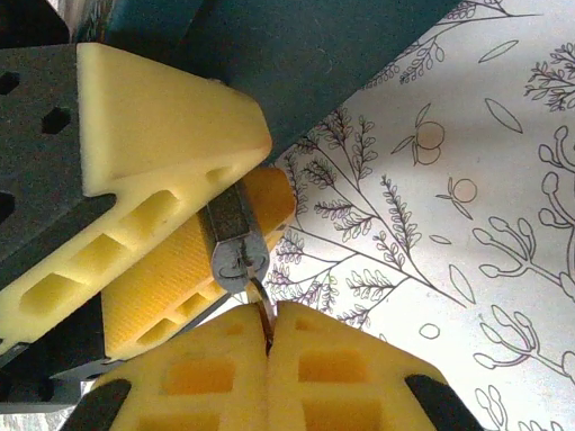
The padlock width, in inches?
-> 0.4 inches
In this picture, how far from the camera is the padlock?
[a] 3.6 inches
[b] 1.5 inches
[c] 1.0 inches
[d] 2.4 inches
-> a
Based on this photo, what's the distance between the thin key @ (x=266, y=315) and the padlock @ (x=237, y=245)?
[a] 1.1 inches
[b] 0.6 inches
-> b
